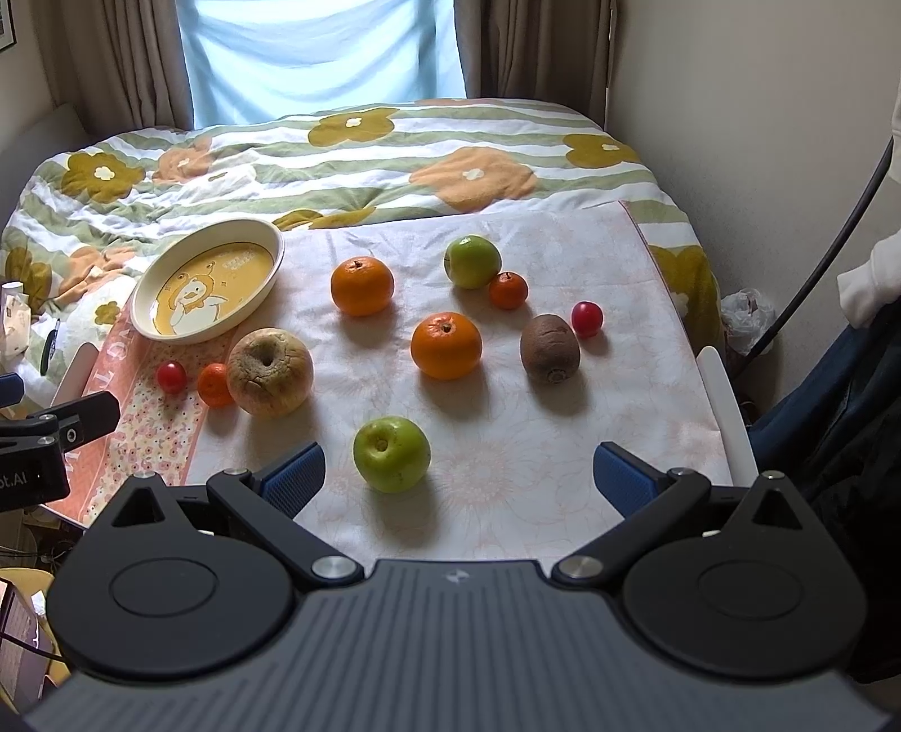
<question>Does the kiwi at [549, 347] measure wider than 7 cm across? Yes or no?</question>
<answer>no</answer>
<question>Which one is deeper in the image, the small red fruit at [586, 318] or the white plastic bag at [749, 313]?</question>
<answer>the white plastic bag</answer>
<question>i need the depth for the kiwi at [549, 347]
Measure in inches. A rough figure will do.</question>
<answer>about 13 in</answer>
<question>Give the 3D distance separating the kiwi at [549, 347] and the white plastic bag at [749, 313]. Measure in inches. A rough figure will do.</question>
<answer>about 28 in</answer>
